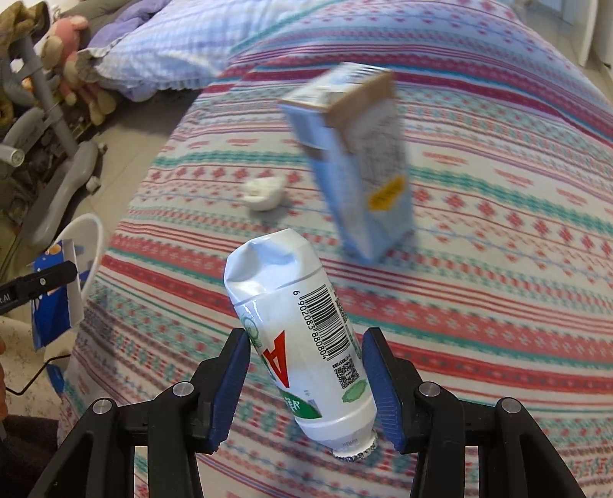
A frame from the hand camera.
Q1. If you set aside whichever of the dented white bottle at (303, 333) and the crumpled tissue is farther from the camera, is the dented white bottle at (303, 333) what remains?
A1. yes

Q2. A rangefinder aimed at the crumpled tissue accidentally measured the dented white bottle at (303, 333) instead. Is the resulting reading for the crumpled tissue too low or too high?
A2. too low

